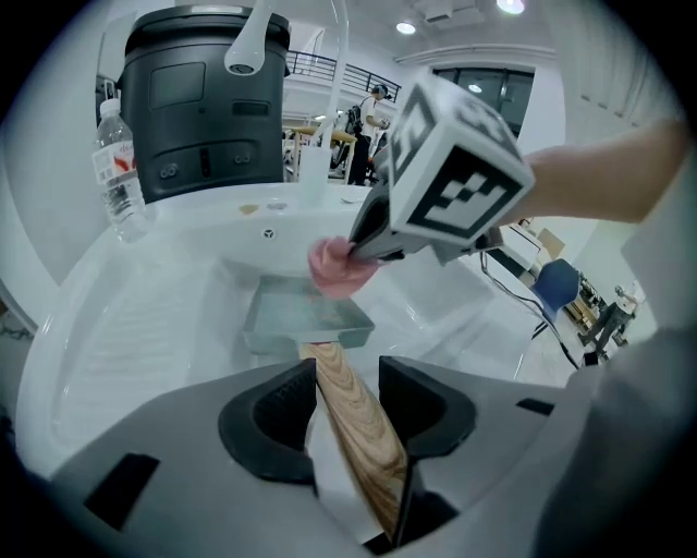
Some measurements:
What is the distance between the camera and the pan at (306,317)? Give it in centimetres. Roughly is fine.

about 27 cm

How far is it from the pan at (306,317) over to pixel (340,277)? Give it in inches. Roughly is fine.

about 5 in

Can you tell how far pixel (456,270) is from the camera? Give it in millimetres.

about 265 mm

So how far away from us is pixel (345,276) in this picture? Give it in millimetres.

about 200 mm

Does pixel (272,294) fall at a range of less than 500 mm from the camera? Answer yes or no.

yes

